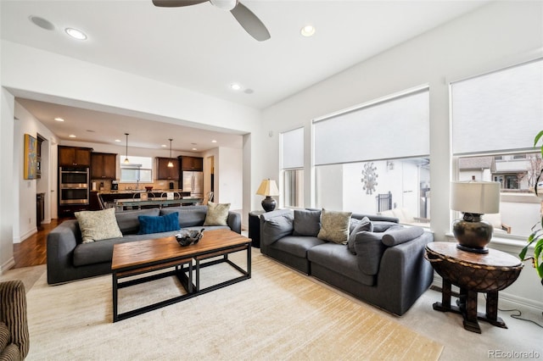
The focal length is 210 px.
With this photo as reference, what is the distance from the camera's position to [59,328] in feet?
5.89

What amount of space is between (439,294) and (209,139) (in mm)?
7348

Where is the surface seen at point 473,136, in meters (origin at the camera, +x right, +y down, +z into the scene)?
(2.26, -0.49, 2.30)

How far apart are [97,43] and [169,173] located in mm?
7707

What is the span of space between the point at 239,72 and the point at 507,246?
4.12m

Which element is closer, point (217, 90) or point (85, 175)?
point (217, 90)

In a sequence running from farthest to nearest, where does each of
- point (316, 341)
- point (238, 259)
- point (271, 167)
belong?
point (271, 167) > point (238, 259) > point (316, 341)

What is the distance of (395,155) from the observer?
2.93 m

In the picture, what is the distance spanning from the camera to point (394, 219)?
2.82 metres

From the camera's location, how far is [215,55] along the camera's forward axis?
305 cm

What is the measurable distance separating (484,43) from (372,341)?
10.4 ft

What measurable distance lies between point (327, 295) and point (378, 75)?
3.08m

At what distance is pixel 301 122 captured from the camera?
425cm

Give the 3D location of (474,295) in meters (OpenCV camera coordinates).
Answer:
(1.79, 1.01, 1.81)

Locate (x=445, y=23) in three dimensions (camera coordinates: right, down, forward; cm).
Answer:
(205, -186, 243)

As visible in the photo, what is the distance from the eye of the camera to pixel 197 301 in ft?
7.21

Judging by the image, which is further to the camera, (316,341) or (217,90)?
(217,90)

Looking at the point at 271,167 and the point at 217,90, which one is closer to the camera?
the point at 217,90

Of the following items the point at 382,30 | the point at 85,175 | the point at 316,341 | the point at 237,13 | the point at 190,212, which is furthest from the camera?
the point at 85,175

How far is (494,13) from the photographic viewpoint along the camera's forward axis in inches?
84.4

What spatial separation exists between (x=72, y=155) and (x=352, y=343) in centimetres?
999

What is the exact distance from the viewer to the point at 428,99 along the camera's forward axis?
2.65m

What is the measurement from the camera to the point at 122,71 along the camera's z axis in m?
3.45
